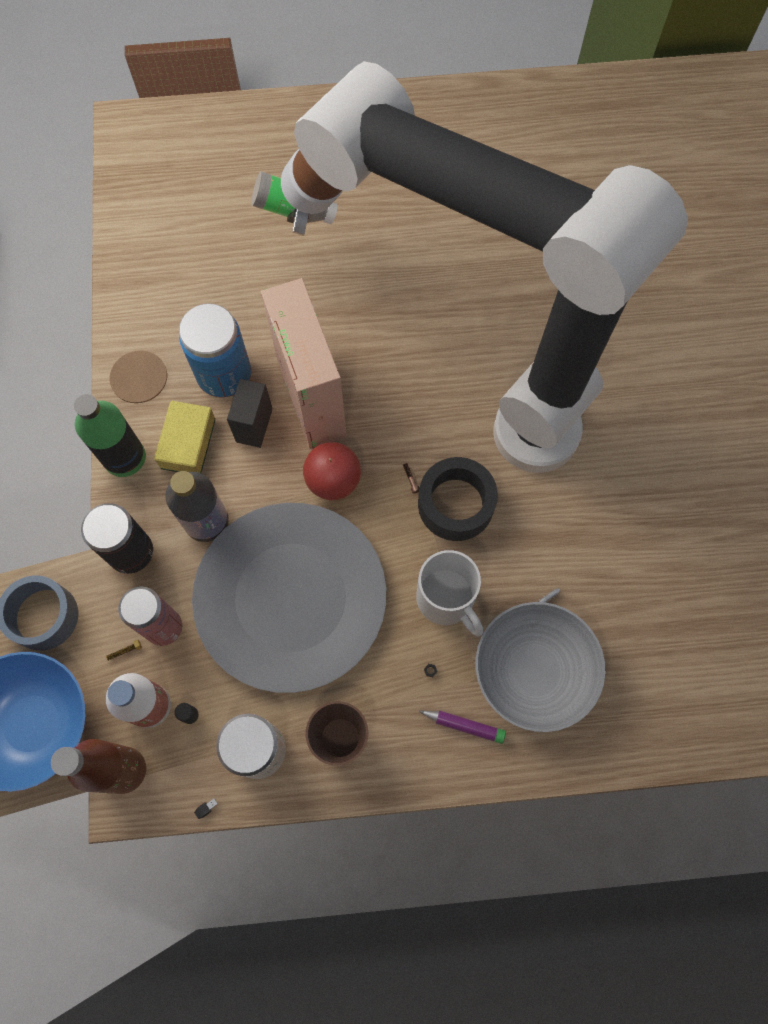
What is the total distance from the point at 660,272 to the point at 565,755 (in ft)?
2.495

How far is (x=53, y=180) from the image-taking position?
2370mm

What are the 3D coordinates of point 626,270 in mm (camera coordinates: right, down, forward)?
(224, -223, 843)

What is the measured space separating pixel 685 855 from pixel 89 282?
190.0cm

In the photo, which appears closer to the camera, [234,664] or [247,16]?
[234,664]

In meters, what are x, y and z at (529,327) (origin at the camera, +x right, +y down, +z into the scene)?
(0.224, -0.284, 1.405)

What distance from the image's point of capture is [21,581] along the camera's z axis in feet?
4.042

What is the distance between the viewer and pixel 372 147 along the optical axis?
3.289 ft

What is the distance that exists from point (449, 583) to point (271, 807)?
1.251ft

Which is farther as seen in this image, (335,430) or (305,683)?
(335,430)

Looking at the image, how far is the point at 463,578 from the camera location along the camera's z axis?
1277 mm

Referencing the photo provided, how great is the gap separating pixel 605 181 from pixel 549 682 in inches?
25.65

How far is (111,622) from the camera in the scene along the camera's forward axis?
4.143 feet

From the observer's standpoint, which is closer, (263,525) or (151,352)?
(263,525)

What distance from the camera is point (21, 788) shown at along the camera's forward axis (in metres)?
1.143

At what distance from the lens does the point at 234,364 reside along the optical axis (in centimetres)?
129.1

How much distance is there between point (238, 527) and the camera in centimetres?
128.6
